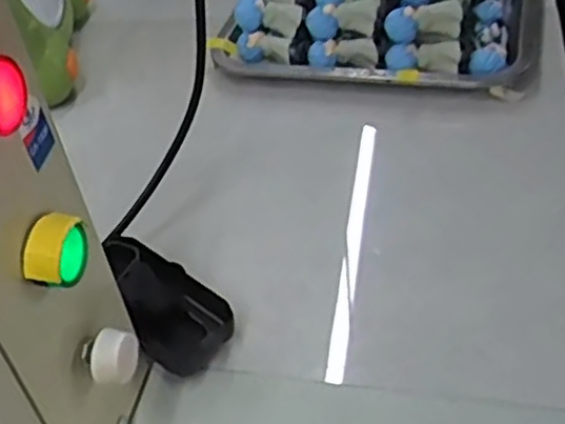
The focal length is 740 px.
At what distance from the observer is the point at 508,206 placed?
1.593 feet

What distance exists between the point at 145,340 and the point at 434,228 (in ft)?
0.65

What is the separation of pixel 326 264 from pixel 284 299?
3.3 cm

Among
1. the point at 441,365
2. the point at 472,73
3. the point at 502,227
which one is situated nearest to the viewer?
the point at 441,365

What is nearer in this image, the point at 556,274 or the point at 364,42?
the point at 556,274

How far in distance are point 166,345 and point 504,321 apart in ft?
0.62

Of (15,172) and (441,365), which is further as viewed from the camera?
(441,365)

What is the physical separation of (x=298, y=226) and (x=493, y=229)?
123 mm

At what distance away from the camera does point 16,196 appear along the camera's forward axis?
11.12 inches

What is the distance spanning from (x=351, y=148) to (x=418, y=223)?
0.08 metres

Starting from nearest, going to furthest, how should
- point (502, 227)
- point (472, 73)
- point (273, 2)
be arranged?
1. point (502, 227)
2. point (472, 73)
3. point (273, 2)

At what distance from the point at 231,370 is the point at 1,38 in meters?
0.23

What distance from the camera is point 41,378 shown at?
306 millimetres

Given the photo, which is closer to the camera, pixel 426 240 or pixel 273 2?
pixel 426 240

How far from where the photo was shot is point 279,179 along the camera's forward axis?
0.55 m

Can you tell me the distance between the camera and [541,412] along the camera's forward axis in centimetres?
38.8

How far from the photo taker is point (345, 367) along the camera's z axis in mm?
414

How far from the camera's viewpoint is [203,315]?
1.446 feet

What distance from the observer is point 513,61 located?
1.874 ft

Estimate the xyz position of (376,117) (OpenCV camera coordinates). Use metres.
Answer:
(0.069, -0.070, 0.552)

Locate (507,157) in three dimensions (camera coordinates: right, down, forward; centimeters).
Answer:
(14.7, -3.6, 50.1)

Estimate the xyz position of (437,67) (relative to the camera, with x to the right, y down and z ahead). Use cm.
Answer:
(11.7, -11.0, 57.1)

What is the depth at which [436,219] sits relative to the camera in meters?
0.49
